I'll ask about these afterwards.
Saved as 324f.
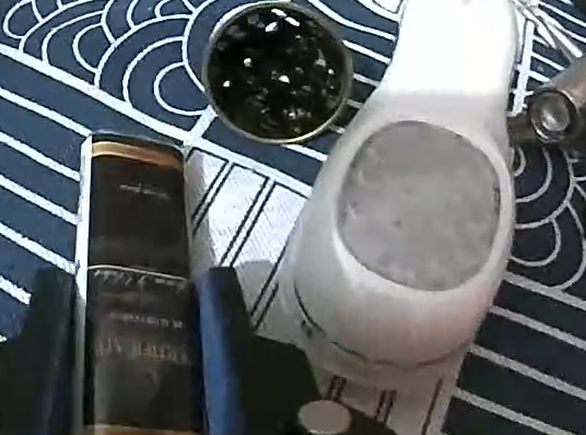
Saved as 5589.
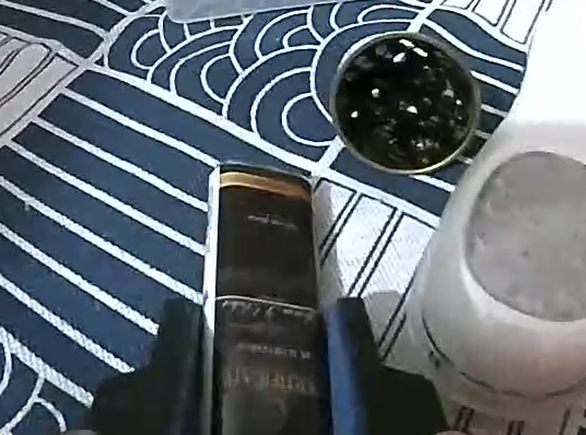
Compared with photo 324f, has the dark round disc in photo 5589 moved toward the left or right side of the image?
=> right
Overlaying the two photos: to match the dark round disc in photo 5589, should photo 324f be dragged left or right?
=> right
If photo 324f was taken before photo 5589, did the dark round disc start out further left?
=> yes
